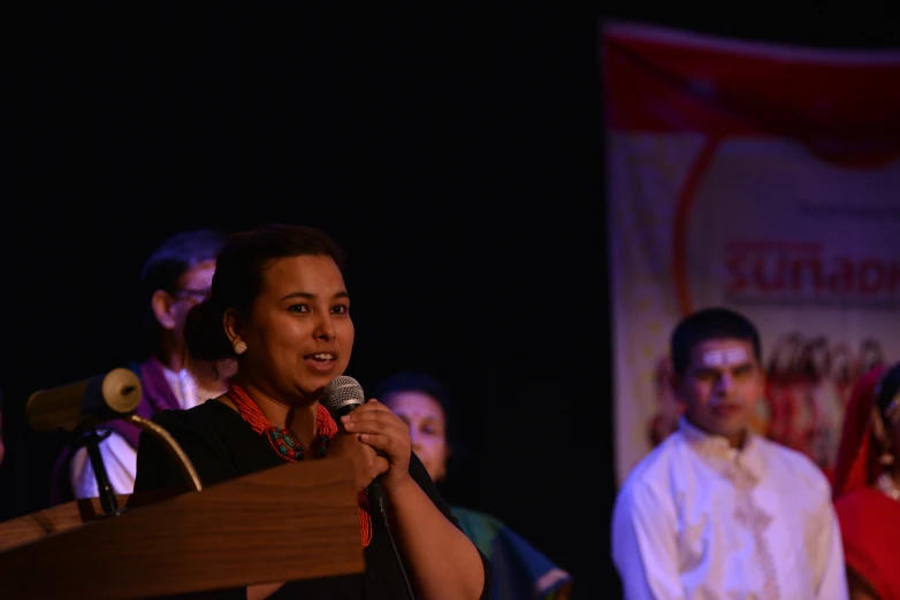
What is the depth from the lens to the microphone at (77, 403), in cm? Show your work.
Edges: (27, 418), (141, 386)
Real span across the view ~ 12.6 cm
Span in the image = sqrt((141 - 27)**2 + (418 - 386)**2) = 118 px
Focal length ~ 5080 px
Depth = focal length * real span / span in the image = 5080 * 12.6 / 118 = 542.4 cm
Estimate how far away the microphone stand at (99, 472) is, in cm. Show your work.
Edges: (94, 428), (104, 514)
Real span across the view ~ 10.3 cm
Span in the image = sqrt((104 - 94)**2 + (514 - 428)**2) = 87 px
Depth = focal length * real span / span in the image = 5080 * 10.3 / 87 = 601.4 cm
